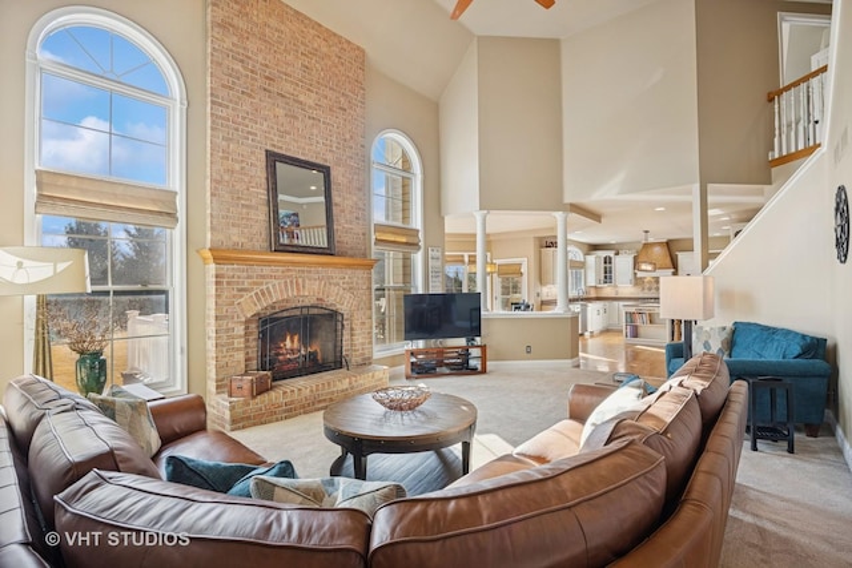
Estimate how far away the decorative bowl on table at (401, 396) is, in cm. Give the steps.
Edges: (371, 396), (431, 394)
Actual size ≈ 38.9 cm
Size in the image = √((431 − 371)² + (396 − 394)²) = 60 px
Focal length ≈ 440 px
Depth = focal length × actual size ÷ size in the image = 440 × 38.9 ÷ 60 = 285.3 cm
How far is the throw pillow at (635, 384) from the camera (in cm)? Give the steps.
Edges: (622, 379), (657, 390)
Actual size ≈ 18.5 cm
Size in the image = √((657 − 622)² + (390 − 379)²) = 37 px
Depth = focal length × actual size ÷ size in the image = 440 × 18.5 ÷ 37 = 220.0 cm
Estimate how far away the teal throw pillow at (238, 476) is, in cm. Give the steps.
Edges: (164, 471), (297, 477)
Actual size ≈ 38.9 cm
Size in the image = √((297 − 164)² + (477 − 471)²) = 133 px
Depth = focal length × actual size ÷ size in the image = 440 × 38.9 ÷ 133 = 128.7 cm
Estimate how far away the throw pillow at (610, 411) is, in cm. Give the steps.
Edges: (580, 436), (646, 389)
Actual size ≈ 37.7 cm
Size in the image = √((646 − 580)² + (436 − 389)²) = 81 px
Depth = focal length × actual size ÷ size in the image = 440 × 37.7 ÷ 81 = 204.8 cm
